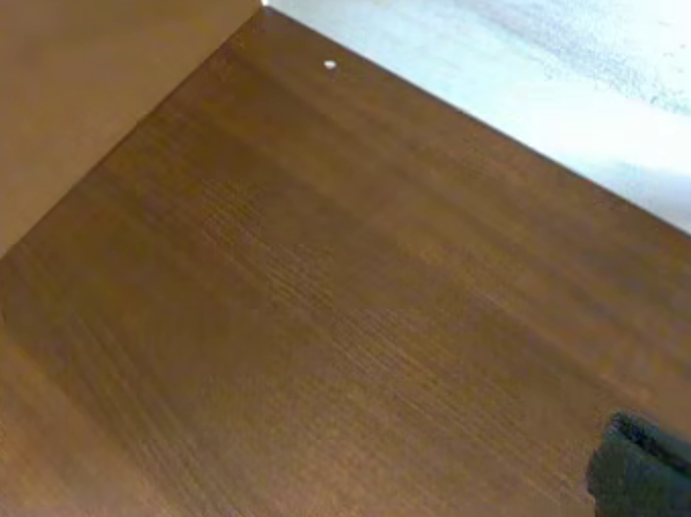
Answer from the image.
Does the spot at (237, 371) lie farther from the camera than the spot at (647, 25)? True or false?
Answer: true
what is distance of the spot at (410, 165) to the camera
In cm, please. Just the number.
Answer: 61.8
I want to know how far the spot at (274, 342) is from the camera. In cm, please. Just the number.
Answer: 54.9
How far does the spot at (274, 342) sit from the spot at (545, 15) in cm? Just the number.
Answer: 32.6
